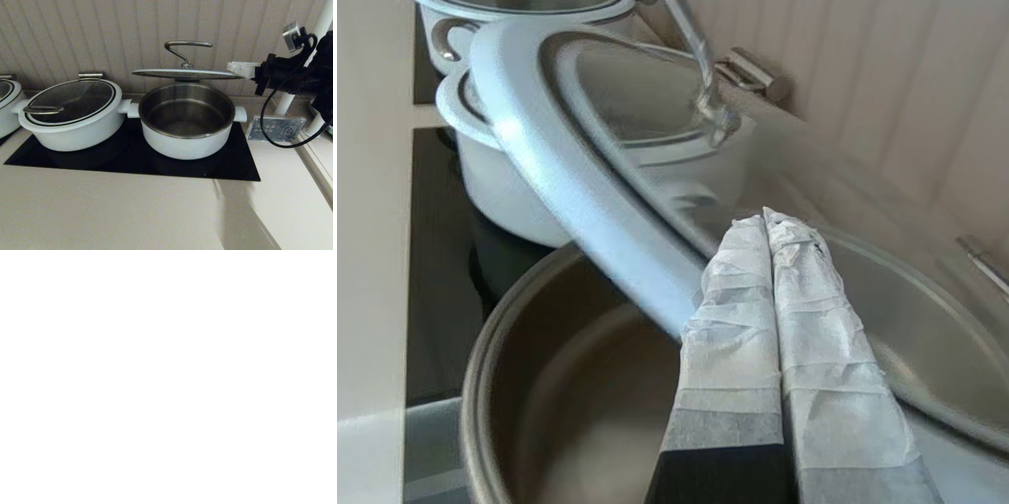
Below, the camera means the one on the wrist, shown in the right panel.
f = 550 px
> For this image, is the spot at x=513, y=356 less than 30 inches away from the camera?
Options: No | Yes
Yes
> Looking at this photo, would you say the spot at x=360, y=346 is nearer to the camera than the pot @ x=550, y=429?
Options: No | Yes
No
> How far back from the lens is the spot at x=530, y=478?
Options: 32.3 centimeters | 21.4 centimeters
32.3 centimeters
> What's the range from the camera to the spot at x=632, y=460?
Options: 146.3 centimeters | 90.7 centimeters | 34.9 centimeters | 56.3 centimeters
34.9 centimeters
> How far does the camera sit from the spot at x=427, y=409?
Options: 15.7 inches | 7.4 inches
15.7 inches
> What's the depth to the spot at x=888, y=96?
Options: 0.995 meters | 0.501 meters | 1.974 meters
0.501 meters
